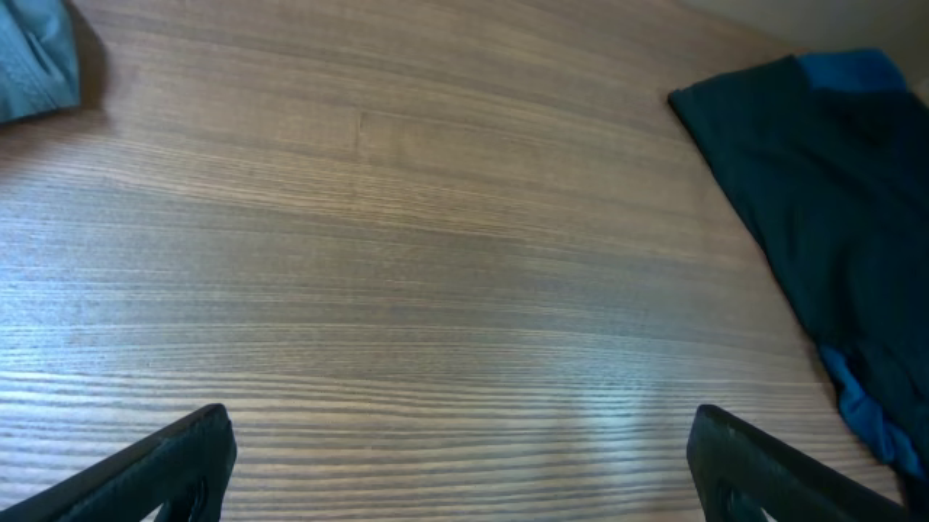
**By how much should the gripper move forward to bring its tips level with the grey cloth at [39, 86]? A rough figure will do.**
23 cm

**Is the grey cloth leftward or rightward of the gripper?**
left

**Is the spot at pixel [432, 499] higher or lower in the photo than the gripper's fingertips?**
lower

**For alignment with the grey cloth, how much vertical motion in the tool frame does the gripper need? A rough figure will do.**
up 4 cm

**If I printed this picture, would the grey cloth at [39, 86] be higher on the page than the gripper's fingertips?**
yes

